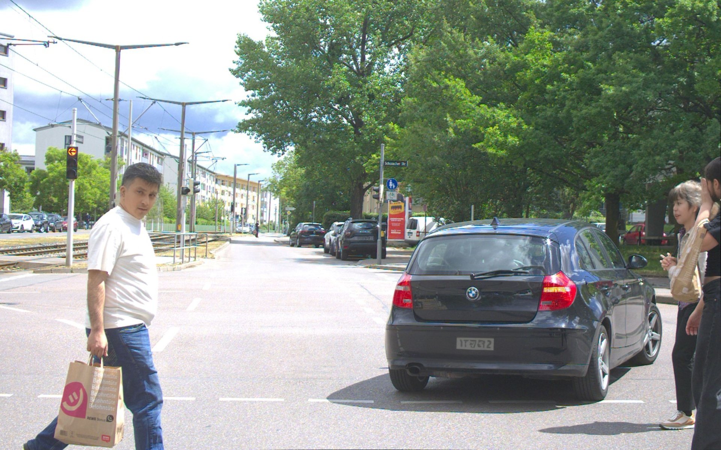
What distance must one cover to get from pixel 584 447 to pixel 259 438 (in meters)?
2.10

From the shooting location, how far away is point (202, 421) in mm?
9079

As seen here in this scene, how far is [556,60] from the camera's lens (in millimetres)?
44225

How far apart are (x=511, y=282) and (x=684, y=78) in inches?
1131

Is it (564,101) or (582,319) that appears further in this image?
(564,101)

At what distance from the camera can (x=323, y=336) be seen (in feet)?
50.4

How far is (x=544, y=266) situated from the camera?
32.7ft

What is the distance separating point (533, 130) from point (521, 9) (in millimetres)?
9751

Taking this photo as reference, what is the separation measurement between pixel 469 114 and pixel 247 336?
114 ft

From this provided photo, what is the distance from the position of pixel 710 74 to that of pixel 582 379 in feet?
102

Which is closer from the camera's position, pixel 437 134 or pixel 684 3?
pixel 684 3

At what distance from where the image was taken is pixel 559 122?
139 ft

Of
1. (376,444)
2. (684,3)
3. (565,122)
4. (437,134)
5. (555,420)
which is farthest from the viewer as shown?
(437,134)

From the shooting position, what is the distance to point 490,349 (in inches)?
374

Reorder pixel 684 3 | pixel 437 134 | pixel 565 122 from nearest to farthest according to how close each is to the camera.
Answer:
pixel 684 3, pixel 565 122, pixel 437 134

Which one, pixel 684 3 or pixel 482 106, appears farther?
pixel 482 106

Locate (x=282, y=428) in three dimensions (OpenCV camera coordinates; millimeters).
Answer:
(-516, 1420, 8839)

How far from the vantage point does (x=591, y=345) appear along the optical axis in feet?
30.8

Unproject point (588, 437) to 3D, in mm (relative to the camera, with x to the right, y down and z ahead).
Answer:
(1543, 1449, 8621)

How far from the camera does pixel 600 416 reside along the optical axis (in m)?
9.41

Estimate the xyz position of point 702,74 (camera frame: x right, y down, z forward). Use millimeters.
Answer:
(10009, -4232, 37369)

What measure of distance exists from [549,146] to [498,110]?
2636 millimetres

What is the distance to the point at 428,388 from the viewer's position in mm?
10395
